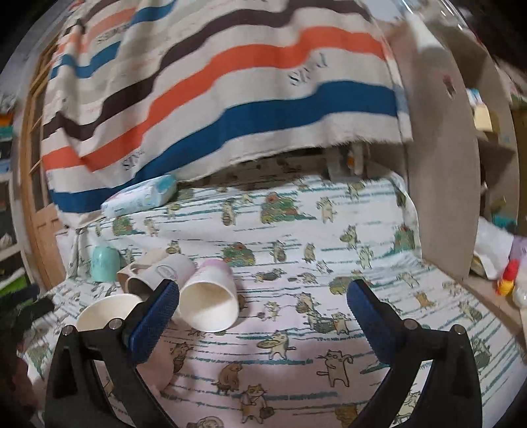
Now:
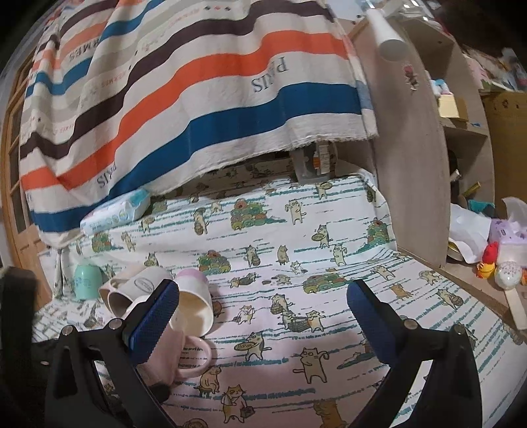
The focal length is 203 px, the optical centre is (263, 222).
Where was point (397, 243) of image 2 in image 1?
[422, 251]
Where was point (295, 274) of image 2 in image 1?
[321, 273]
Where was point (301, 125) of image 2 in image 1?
[338, 123]
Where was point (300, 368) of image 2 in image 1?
[324, 371]
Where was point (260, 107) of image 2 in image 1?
[297, 101]
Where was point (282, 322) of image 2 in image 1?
[308, 321]
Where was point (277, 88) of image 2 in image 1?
[315, 83]
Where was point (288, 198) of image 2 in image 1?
[320, 195]
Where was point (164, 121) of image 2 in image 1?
[197, 108]
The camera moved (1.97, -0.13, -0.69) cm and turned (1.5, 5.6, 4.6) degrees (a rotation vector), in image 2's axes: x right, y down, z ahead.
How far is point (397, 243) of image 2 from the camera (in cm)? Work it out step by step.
Same point in image 1: (422, 251)
Lens distortion: too large to triangulate
Depth by eye ≈ 37.1 cm
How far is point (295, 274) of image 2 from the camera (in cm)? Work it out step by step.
Same point in image 1: (321, 273)
Lens distortion: small
Without the rotation = (321, 273) rotated by (-1.5, -5.6, -4.6) degrees = (304, 273)
Disparity in x = 304 - 295 = 9 px, too small to triangulate
Depth by eye ≈ 39.1 cm
